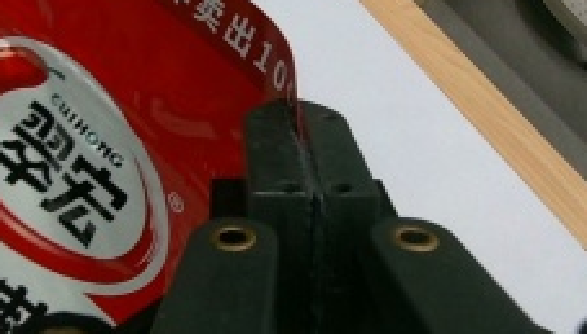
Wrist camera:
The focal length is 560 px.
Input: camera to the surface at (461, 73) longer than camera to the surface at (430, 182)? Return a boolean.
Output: true
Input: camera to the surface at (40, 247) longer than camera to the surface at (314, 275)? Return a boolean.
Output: true
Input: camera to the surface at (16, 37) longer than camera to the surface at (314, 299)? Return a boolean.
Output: true
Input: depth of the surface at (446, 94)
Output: 45.6 centimeters
